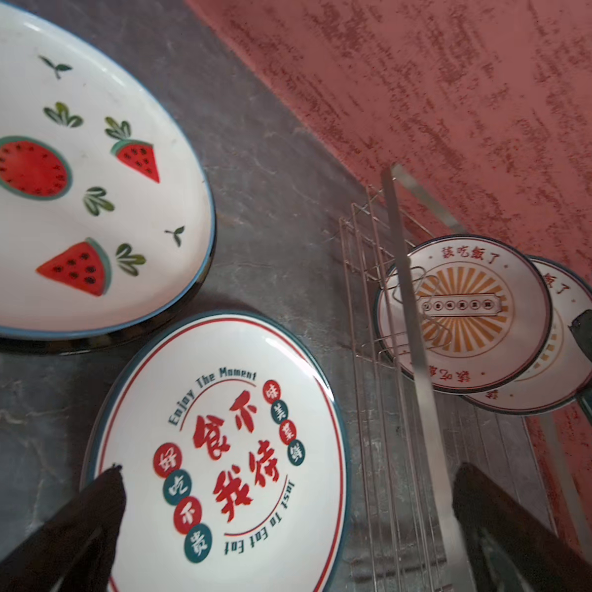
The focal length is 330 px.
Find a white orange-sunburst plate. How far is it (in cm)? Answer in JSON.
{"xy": [561, 371], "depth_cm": 38.8}
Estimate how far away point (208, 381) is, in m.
0.240
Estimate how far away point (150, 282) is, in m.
0.216
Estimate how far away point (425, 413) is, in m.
0.240
